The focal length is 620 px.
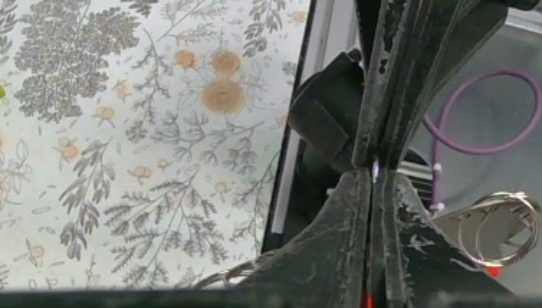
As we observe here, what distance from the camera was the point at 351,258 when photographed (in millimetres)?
91

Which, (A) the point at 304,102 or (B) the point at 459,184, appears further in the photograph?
(B) the point at 459,184

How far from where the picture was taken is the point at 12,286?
0.529 m

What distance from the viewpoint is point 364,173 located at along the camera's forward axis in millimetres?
139

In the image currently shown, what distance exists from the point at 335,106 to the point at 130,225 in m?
0.204

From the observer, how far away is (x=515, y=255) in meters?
0.546

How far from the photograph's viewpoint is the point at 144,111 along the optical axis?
59.3 centimetres

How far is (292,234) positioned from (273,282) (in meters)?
0.462

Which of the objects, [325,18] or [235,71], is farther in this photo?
[325,18]

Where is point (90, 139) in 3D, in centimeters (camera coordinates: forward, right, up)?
(57.2, -15.1, 1.4)

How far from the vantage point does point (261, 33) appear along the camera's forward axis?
0.655 meters

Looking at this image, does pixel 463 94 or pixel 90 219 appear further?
pixel 463 94

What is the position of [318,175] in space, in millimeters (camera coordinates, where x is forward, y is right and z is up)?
(546, 43, -19)

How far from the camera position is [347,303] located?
0.244ft

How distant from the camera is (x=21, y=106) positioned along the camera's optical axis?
58.1 centimetres

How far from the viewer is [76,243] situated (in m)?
0.526

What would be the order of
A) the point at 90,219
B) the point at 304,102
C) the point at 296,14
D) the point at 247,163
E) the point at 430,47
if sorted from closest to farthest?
the point at 430,47 < the point at 304,102 < the point at 90,219 < the point at 247,163 < the point at 296,14

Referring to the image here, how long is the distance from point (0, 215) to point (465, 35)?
0.451 m

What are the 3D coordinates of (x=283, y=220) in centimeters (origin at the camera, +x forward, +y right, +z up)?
(55.3, 1.4, -5.8)

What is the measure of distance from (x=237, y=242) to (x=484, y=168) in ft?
0.841

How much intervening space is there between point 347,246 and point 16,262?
0.469 meters

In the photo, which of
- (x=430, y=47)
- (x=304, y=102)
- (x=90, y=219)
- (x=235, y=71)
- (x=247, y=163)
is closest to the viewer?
(x=430, y=47)
